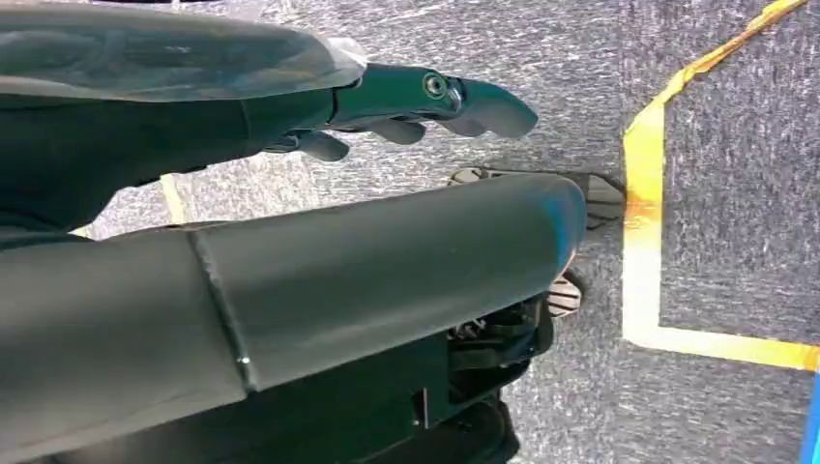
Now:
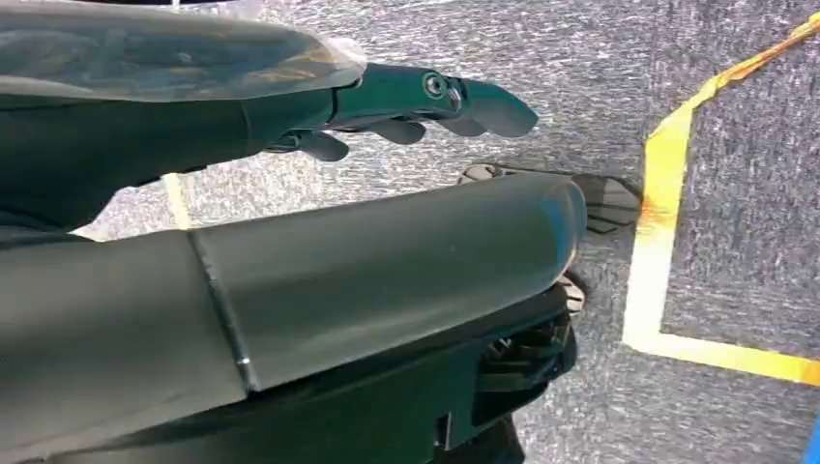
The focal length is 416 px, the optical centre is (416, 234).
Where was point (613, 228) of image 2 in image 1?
[601, 224]
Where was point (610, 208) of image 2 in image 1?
[596, 204]
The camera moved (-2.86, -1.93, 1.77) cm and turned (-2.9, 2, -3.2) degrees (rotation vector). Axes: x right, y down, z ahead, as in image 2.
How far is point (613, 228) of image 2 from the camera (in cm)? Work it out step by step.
In image 1: (601, 224)
Lens distortion: small
Corrected for the turn = (601, 224) rotated by (2.9, -2, 3.2) degrees = (585, 213)
Parallax in x = 585 - 613 = -28 px
Pixels from centre = 585 - 416 = 169 px
Depth = (focal length * move right - pixels from centre * move ahead) / parallax = (416 * (-2.86) - 169 * 1.77) / (-28) = (-1189.76 - 299.13) / (-28) = -1488.89 / (-28) = 53.2 cm
